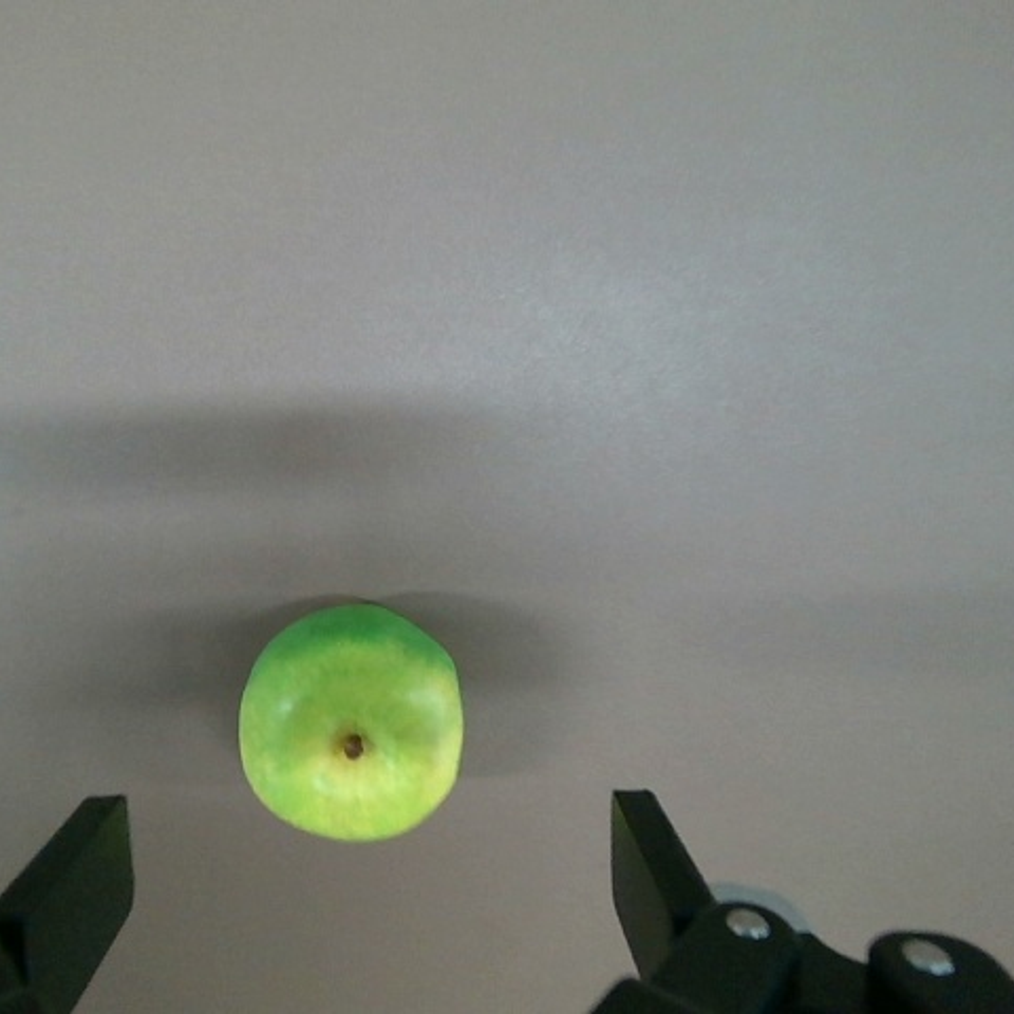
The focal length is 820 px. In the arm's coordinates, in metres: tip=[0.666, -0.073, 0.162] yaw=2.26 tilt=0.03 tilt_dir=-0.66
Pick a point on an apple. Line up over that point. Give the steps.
Apple: at (351, 706)
Where the gripper would land: (399, 646)
Offset right in the picture ≈ -0.015 m
Offset up in the picture ≈ -0.017 m
Picture right, in the arm's axes = (cos(yaw), sin(yaw)) = (cos(2.26), sin(2.26)) = (-0.636, 0.772)
Picture up, in the arm's axes = (-sin(yaw), cos(yaw)) = (-0.772, -0.636)
Move = offset right × picture right + offset up × picture up = -0.015 × (-0.636, 0.772) + (-0.017) × (-0.772, -0.636) = (0.023, -0.001) m
Target = tip + move = (0.666, -0.073) + (0.023, -0.001) = (0.689, -0.074) m
Length of the move = √(0.023² + (-0.001)²) = 0.023 m
Lined up to begin with (within 0.02 m)? 0.023 ≥ 0.02, so no
